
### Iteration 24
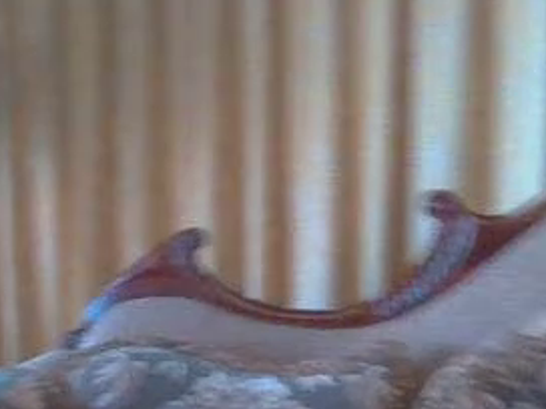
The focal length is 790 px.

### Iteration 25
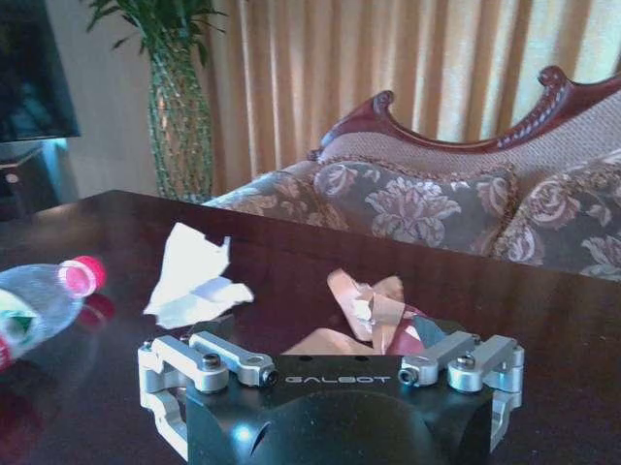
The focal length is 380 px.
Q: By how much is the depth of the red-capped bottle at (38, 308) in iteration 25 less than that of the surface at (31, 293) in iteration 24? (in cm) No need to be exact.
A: 232
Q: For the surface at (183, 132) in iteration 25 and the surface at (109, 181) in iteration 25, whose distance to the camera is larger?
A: surface at (109, 181) in iteration 25
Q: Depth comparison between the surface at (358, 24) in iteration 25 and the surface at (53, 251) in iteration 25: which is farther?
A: surface at (358, 24) in iteration 25
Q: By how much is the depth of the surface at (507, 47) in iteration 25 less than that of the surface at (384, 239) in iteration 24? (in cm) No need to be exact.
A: 59
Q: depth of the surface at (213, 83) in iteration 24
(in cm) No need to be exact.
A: 238
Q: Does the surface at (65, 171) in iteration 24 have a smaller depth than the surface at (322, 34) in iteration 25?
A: No
